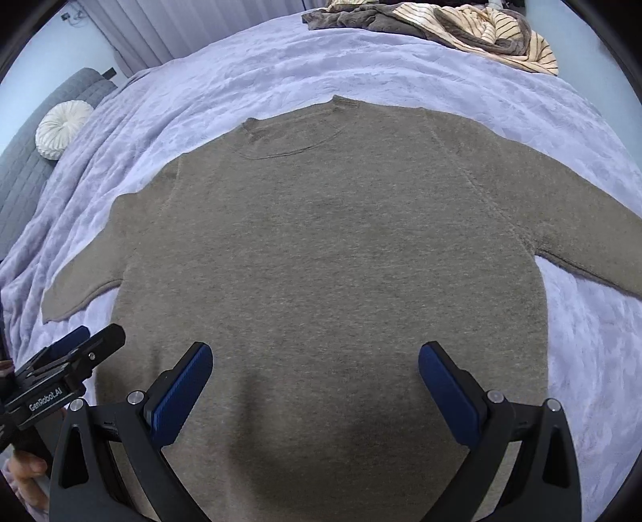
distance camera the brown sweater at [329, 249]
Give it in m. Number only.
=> 0.181
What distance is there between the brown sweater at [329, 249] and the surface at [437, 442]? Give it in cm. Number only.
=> 15.2
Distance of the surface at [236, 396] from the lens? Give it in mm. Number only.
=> 147
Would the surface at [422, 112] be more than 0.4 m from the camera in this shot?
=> No.
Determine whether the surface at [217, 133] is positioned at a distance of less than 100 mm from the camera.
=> No.
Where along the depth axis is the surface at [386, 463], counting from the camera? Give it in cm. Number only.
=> 10.8
